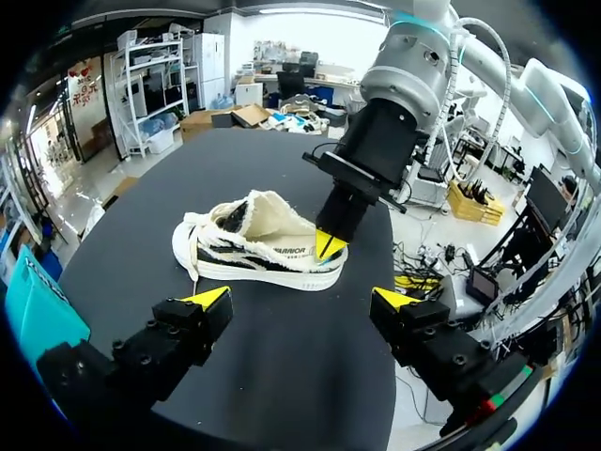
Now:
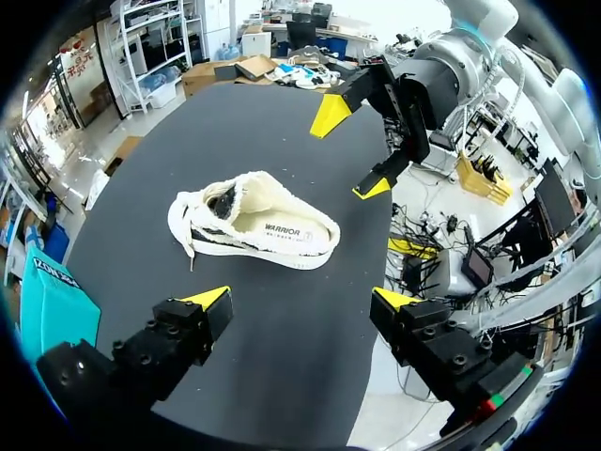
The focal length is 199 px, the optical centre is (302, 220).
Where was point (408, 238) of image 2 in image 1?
[407, 273]
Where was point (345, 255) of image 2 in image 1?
[353, 274]
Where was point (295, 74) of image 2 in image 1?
[287, 122]
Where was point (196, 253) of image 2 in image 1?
[200, 277]
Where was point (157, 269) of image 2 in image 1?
[157, 292]
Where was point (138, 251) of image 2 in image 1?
[138, 274]
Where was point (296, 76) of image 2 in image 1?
[288, 124]
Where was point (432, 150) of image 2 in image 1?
[421, 185]
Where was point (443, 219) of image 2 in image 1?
[441, 250]
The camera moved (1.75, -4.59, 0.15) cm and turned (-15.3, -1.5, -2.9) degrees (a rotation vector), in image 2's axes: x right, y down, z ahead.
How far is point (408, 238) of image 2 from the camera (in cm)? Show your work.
In image 1: (407, 273)
Lens distortion: too large to triangulate
Depth by eye ≈ 118.4 cm
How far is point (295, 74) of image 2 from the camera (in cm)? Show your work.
In image 1: (287, 122)
Lens distortion: too large to triangulate
Depth by eye ≈ 106.3 cm
